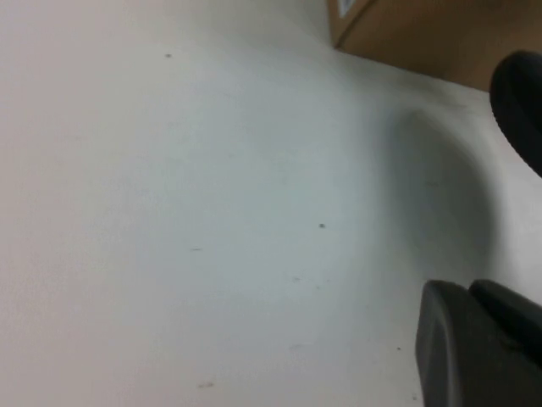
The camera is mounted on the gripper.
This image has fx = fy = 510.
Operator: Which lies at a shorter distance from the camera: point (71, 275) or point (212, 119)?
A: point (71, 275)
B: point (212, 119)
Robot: A
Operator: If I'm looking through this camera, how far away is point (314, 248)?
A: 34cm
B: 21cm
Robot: A
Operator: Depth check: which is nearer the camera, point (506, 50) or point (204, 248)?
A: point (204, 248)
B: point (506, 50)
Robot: A
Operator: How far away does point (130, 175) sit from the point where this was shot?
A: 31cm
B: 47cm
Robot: A
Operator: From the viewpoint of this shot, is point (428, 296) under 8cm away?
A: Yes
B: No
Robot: B
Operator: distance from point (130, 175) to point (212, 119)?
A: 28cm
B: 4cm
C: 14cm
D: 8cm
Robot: D
